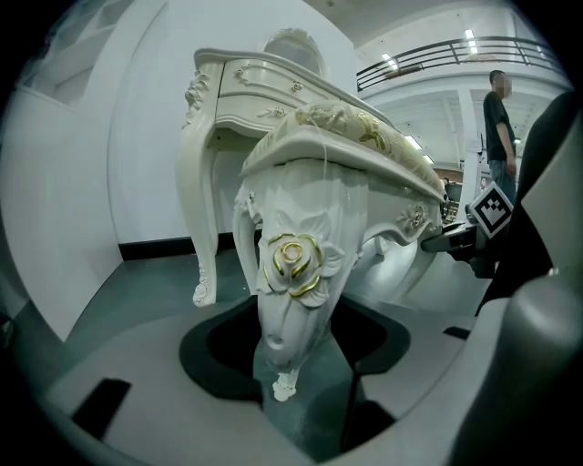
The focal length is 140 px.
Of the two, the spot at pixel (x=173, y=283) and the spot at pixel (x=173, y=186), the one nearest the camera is the spot at pixel (x=173, y=283).
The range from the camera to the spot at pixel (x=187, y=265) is 559 mm.
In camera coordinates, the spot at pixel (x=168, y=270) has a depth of 487 mm.
